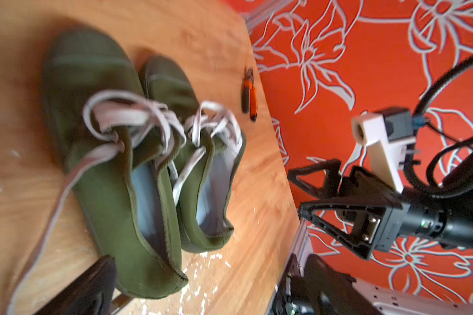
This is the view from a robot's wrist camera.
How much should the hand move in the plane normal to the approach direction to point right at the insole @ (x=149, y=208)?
5.9 cm to the left / 4.4 cm down.

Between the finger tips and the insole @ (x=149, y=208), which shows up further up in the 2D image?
The insole @ (x=149, y=208).

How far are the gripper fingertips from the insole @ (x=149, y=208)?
Roughly 11.4 cm.

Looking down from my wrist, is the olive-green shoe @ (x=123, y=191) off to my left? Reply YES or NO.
YES.

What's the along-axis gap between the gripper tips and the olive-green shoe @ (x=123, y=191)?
Roughly 7.1 cm.

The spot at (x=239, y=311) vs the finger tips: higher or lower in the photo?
Lower.

